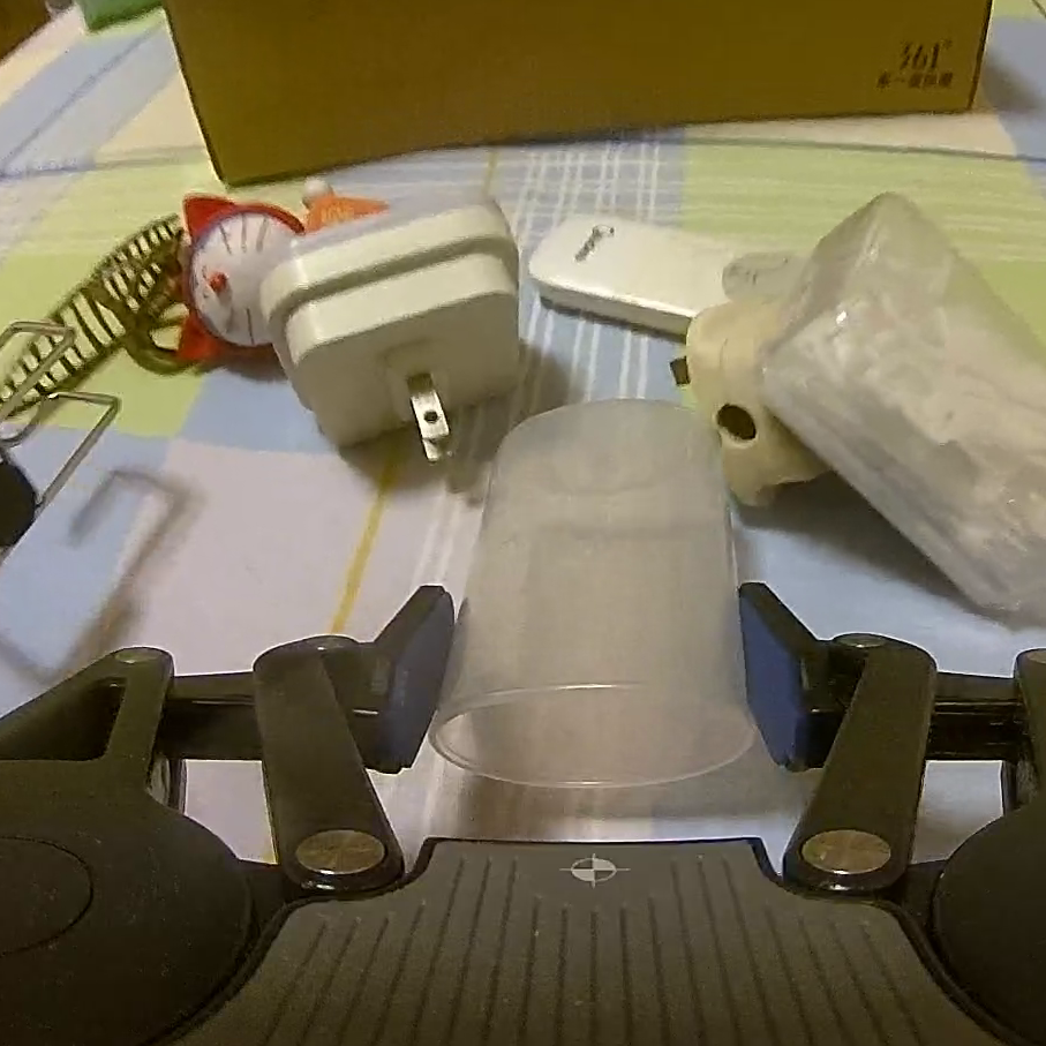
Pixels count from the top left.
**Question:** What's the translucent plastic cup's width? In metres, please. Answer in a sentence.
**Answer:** The physical width of the translucent plastic cup comes out to 0.042m.

